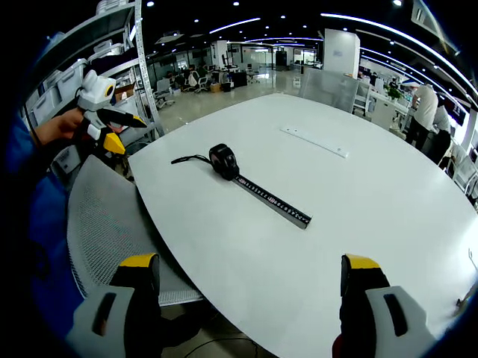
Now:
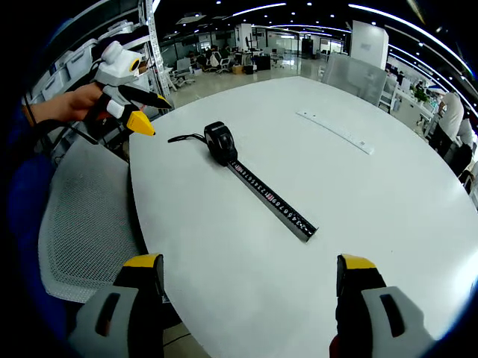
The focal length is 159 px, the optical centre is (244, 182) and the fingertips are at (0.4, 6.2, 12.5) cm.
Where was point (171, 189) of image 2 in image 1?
[185, 202]
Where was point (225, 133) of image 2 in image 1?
[231, 154]
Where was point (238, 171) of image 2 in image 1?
[242, 183]
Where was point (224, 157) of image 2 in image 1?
[228, 173]
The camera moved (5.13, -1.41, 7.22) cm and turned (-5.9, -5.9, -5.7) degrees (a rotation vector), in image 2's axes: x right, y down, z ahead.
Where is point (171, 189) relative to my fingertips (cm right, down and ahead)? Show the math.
Same point in image 1: (185, 202)
Lens distortion: too large to triangulate
Estimated depth: about 32.9 cm
Right of the camera: about -16.4 cm
Down from the camera: about 1.4 cm
From the fingertips = (right, down, depth) - fingertips = (-16.4, 1.4, 32.9) - (0.4, 6.2, 12.5) = (-16.8, -4.8, 20.4) cm
Between the fingers? no
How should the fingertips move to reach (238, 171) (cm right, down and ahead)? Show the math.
Same point in image 1: (242, 183)
Lens distortion: small
Without the rotation = (242, 183) rotated by (5.9, 5.9, 5.7) degrees = (259, 167)
Parallax in x = 259 - 238 = 21 px
Pixels from centre = 259 - 244 = 15 px
Depth = (focal length * move right - pixels from centre * move ahead) / parallax = (159 * 5.13 - 15 * 7.22) / 21 = (815.67 - 108.3) / 21 = 707.37 / 21 = 33.7 cm
Right of the camera: about -1.3 cm
Down from the camera: about -2.5 cm
From the fingertips = (right, down, depth) - fingertips = (-1.3, -2.5, 33.7) - (0.4, 6.2, 12.5) = (-1.7, -8.7, 21.2) cm
Between the fingers? no
